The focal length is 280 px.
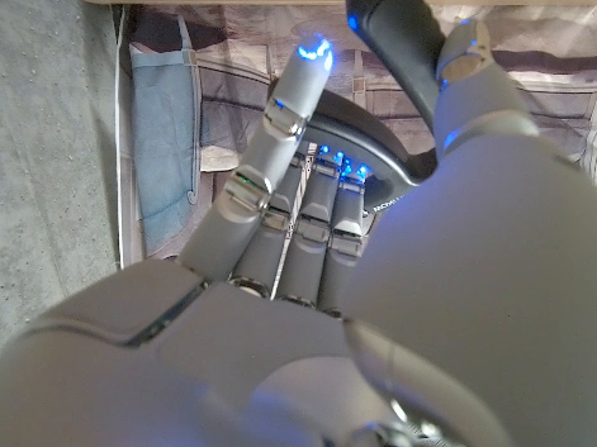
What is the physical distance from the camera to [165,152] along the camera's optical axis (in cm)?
60.0

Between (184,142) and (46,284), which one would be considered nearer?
(46,284)

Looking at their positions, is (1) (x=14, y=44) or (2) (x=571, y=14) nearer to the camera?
(1) (x=14, y=44)

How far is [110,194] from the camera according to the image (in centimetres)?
63.5

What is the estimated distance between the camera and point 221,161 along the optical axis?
0.642 meters

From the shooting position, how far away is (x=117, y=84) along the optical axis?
56.6 cm

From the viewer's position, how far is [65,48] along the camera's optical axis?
21.13 inches

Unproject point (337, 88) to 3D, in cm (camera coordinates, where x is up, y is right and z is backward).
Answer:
(25.5, 8.3, -57.9)

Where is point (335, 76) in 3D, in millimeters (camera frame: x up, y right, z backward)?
(274, 77, -574)

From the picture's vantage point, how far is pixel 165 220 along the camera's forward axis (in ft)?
2.070

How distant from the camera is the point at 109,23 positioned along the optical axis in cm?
61.8

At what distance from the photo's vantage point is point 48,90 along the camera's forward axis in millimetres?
497

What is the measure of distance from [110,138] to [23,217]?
0.851 feet

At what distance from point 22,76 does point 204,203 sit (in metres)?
0.319

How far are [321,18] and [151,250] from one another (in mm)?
562

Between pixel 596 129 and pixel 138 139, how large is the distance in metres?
1.017

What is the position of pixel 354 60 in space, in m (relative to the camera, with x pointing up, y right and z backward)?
(0.295, 0.111, -0.554)

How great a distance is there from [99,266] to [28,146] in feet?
0.755

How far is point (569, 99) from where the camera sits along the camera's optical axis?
59.4 centimetres

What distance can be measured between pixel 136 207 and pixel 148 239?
69mm
